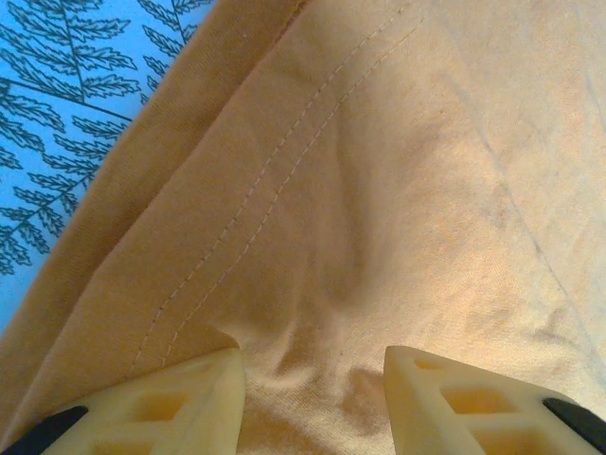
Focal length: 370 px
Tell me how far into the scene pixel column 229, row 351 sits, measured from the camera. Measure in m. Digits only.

0.087

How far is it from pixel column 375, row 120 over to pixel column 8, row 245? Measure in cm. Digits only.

9.1

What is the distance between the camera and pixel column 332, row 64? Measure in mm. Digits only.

97

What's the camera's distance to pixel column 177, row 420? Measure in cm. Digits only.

6.1

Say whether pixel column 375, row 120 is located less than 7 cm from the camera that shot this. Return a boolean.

False

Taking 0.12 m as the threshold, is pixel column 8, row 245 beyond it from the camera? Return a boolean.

False

